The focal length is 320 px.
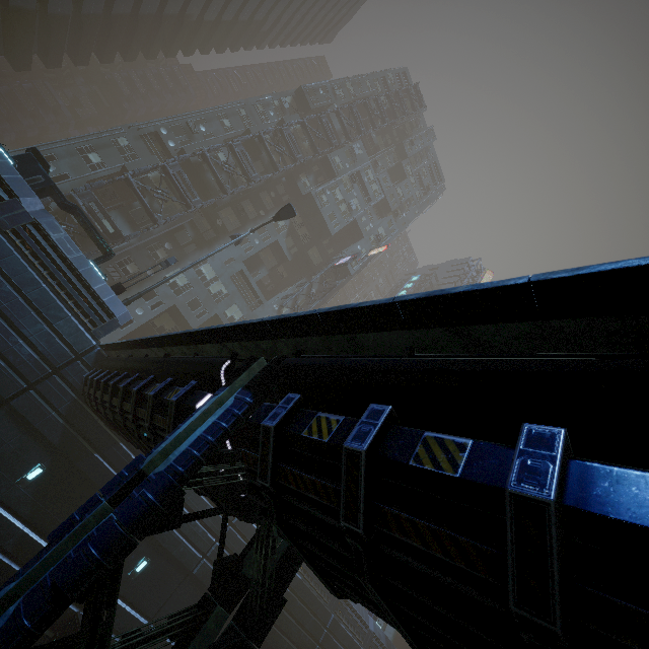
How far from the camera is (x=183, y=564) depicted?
16531mm

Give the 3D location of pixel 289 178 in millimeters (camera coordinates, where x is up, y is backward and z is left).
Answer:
(18456, -41156, 4437)

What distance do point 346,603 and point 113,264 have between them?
33.2 meters

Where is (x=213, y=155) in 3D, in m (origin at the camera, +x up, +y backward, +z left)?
(17.30, -33.25, 11.38)

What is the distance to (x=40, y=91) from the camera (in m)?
47.8

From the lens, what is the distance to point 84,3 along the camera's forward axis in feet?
98.8

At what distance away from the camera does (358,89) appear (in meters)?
53.8

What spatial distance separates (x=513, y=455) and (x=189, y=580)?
69.0 feet

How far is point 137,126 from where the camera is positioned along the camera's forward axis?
32656 millimetres

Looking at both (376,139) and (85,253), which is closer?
(85,253)

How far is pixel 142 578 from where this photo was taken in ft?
50.7

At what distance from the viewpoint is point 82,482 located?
46.5 feet

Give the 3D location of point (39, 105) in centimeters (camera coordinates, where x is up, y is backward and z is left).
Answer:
(3245, -4819, 4239)

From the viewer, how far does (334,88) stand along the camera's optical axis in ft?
161

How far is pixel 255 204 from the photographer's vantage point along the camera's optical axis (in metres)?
38.1

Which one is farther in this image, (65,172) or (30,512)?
(65,172)

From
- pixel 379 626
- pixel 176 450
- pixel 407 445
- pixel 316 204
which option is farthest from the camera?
pixel 316 204

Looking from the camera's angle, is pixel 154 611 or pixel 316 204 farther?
pixel 316 204

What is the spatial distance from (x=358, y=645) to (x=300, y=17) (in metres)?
79.1

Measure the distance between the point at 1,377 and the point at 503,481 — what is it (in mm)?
17193

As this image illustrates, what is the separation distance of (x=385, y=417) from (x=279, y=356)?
10.2 ft

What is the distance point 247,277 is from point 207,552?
2616 cm

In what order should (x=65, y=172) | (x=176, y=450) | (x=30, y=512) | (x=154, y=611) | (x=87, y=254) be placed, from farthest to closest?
1. (x=65, y=172)
2. (x=87, y=254)
3. (x=154, y=611)
4. (x=30, y=512)
5. (x=176, y=450)
